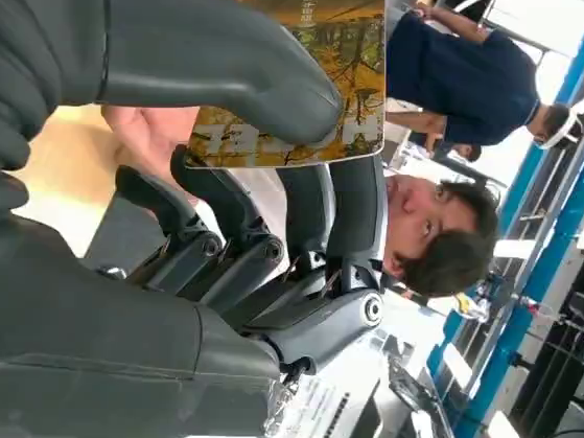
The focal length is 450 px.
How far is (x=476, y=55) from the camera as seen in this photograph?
183.2 cm

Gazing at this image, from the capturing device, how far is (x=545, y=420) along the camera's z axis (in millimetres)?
2719

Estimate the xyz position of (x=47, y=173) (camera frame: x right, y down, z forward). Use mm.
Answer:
(-276, -52, 541)

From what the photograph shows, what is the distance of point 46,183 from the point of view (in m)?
0.546

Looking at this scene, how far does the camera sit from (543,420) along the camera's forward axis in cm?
272.0

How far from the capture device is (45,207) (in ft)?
1.843

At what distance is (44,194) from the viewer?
21.68 inches

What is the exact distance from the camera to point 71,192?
1.943 ft

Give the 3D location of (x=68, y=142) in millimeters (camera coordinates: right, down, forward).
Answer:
(-258, -88, 552)

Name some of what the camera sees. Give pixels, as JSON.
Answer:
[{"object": "card", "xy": [356, 66]}]

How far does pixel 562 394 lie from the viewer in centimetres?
269.1
